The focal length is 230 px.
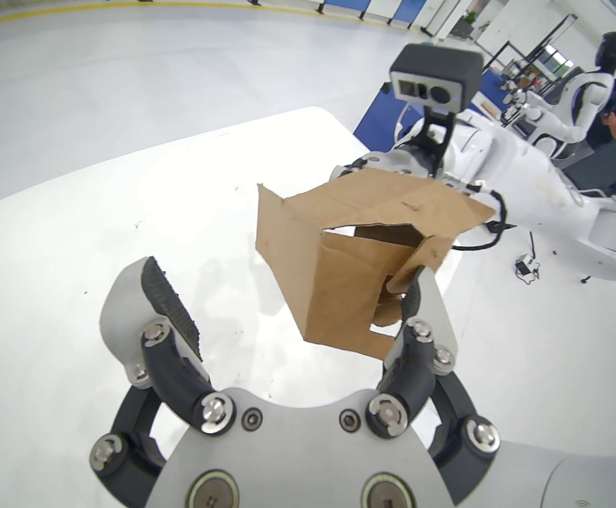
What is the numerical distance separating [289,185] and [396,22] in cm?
649.5

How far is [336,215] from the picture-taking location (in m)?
0.135

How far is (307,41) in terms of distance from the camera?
259.7 cm

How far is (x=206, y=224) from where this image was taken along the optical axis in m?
0.376

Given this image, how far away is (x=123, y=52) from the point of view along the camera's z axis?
146.9cm

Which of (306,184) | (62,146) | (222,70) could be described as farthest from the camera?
(222,70)

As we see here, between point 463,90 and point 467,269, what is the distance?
2079 mm

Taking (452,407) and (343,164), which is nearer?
(452,407)

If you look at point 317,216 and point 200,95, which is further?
point 200,95

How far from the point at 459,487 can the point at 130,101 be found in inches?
75.24

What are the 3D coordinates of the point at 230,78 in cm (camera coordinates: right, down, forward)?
(-54.5, -142.2, 173.7)

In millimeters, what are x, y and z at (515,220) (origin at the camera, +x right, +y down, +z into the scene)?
(309, -57, 314)

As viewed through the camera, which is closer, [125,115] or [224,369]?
[224,369]

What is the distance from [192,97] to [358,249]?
74.80 inches

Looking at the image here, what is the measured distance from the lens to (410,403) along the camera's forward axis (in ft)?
0.204

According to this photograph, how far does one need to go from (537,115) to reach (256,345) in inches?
90.34

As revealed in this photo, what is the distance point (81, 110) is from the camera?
1150 millimetres

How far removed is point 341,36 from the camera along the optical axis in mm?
3113

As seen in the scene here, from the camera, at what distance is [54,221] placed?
292 millimetres

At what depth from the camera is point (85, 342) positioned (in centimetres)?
25.1

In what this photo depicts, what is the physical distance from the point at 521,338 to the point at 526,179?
7.026ft

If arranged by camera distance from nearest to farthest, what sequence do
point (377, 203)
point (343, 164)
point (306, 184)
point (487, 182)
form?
point (377, 203), point (487, 182), point (306, 184), point (343, 164)

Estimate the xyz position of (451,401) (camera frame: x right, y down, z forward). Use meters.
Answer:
(0.049, 0.046, 0.071)
